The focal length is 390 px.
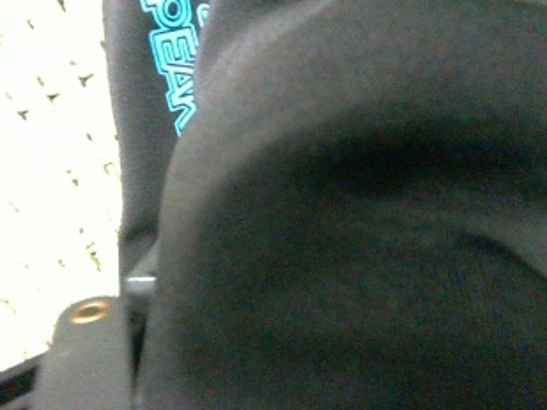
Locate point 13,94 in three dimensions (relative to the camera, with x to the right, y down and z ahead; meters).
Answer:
(-0.077, -0.033, 0.121)

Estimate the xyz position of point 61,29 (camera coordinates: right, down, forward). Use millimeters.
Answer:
(-60, -50, 115)

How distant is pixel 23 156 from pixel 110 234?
1.39 inches

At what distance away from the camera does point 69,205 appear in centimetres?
13.2

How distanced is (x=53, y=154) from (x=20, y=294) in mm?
55

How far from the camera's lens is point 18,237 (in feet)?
0.448

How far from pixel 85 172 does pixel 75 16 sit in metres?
0.046

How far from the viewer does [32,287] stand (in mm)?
143

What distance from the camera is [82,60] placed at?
0.385 ft

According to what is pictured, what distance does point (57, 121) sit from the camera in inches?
4.85

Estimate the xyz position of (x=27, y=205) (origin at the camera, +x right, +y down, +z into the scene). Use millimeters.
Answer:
(-80, 0, 133)

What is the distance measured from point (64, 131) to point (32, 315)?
0.069 meters

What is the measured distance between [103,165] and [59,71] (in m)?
0.030

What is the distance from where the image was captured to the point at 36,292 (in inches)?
5.63

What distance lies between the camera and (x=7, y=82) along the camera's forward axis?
12.0cm

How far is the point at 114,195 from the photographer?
0.130 metres

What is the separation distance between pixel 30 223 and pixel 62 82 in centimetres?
4.9

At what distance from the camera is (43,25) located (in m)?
0.115
